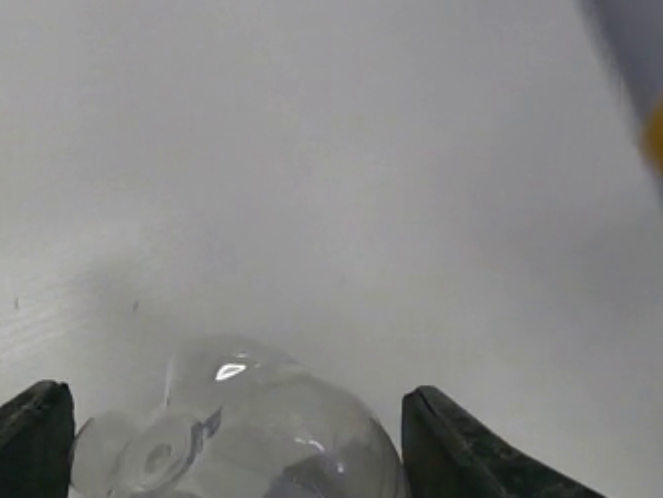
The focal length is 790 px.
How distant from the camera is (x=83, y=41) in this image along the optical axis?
0.37 m

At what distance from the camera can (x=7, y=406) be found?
0.419 feet

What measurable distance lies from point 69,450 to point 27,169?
0.755 feet

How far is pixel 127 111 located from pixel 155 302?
93 millimetres

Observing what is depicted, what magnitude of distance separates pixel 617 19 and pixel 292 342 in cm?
41.4

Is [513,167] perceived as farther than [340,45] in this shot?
Yes

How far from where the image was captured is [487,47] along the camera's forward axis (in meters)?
0.52

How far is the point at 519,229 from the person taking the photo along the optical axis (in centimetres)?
49.6

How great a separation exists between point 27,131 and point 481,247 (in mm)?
264

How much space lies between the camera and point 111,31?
38.0 cm

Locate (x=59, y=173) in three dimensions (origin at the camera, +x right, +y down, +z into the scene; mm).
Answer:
(-122, -34, 347)

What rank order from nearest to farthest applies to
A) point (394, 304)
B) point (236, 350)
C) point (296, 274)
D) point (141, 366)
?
point (141, 366) → point (236, 350) → point (296, 274) → point (394, 304)

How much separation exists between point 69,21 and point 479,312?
0.27 meters

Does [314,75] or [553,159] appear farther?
[553,159]

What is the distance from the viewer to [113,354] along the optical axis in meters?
0.34

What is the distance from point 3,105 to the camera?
34.2 centimetres

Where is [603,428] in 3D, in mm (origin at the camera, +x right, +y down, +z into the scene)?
(169, 113, 494)

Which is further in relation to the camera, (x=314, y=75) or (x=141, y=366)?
(x=314, y=75)

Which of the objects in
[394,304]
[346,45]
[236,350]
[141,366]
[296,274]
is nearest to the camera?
[141,366]

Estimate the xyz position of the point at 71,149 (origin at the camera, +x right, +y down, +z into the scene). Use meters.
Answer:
(-0.118, -0.045, 0.353)

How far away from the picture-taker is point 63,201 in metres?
0.34

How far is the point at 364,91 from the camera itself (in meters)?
0.46

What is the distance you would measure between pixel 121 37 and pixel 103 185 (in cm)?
7.8
